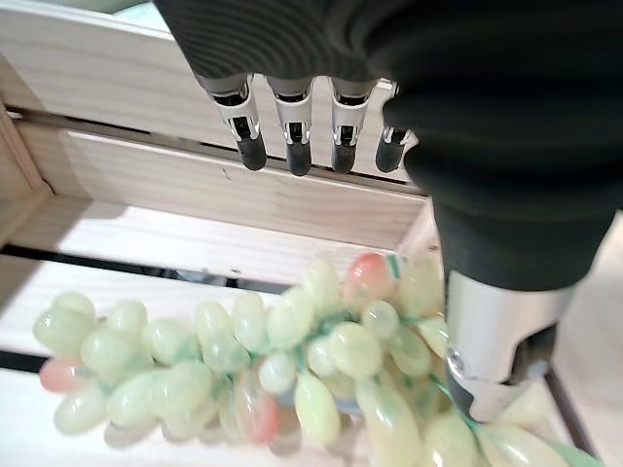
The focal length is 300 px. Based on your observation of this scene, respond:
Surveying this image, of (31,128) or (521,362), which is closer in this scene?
(521,362)

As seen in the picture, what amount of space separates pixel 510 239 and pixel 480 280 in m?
0.012

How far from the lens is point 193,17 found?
0.214ft

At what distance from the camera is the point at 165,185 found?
0.274m

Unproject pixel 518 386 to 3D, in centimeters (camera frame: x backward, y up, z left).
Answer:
(-8.0, -3.7, -5.4)

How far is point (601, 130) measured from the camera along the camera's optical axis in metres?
0.042

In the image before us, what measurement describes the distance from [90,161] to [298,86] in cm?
22.7

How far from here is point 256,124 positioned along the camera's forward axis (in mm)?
145

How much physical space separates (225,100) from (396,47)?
0.091m

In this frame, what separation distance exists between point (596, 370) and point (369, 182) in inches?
7.49

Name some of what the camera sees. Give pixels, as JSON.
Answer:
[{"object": "slatted wooden crate", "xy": [146, 179]}]

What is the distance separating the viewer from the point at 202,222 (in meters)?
0.273

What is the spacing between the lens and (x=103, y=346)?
0.155 metres

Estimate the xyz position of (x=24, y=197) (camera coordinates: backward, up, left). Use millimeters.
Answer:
(-232, 38, 223)

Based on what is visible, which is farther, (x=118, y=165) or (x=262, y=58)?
(x=118, y=165)

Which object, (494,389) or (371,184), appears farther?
(371,184)

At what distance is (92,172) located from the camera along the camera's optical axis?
0.855 ft

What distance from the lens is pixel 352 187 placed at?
10.39 inches
